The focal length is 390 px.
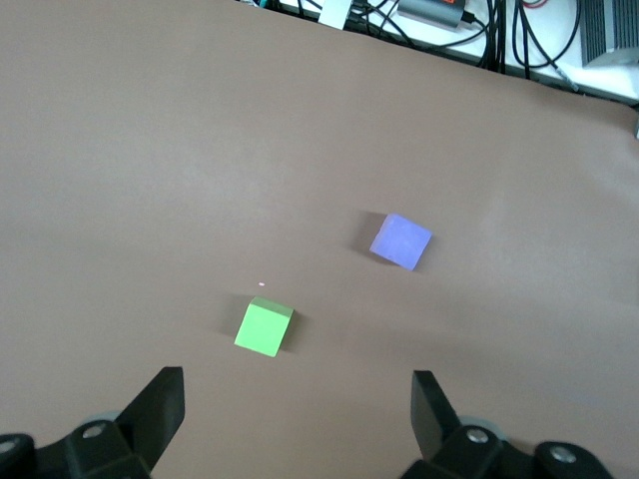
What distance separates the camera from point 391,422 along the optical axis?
0.594m

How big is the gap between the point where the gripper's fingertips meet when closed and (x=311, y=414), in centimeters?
47.5

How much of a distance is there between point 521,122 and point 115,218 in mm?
630

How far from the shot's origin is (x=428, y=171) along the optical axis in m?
0.580

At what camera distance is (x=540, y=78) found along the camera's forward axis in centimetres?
58.6

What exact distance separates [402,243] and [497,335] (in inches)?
8.77

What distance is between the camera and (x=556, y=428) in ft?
1.947

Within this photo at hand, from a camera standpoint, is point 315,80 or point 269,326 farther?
point 315,80

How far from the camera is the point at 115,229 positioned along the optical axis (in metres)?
0.583

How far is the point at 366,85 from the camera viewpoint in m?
0.575

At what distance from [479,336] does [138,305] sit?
524 millimetres

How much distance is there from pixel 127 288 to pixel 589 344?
2.339ft

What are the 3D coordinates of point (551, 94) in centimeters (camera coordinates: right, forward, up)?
(34.4, 57.6, 22.5)

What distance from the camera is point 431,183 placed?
1.904 feet

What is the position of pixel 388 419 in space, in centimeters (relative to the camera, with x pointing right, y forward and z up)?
(10.2, 59.4, -27.1)

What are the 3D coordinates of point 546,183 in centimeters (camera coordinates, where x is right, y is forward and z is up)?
(33.8, 58.0, 9.2)

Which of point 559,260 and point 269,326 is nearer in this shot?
point 269,326

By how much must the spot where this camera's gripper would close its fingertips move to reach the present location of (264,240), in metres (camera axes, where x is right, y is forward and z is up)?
(-0.078, 0.420, 0.066)

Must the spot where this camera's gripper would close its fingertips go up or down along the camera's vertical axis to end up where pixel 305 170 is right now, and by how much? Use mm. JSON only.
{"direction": "up", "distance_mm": 172}

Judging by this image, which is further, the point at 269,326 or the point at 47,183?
the point at 47,183

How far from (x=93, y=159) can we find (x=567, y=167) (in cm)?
71.6

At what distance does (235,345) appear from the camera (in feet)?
1.937

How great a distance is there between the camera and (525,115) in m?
0.577

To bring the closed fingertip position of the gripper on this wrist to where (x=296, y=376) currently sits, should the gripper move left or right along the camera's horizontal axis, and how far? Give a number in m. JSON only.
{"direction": "left", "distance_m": 0.030}

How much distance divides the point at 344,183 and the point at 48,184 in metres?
0.449
